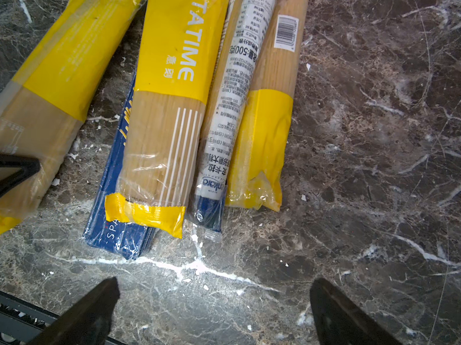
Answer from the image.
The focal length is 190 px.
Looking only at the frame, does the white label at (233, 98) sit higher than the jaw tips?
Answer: yes
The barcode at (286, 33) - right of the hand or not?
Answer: yes
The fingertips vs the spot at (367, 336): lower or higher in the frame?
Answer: higher
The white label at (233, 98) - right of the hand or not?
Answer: yes
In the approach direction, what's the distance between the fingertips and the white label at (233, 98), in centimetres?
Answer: roughly 14.9 cm
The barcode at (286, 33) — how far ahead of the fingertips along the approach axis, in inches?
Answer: roughly 8.0 in
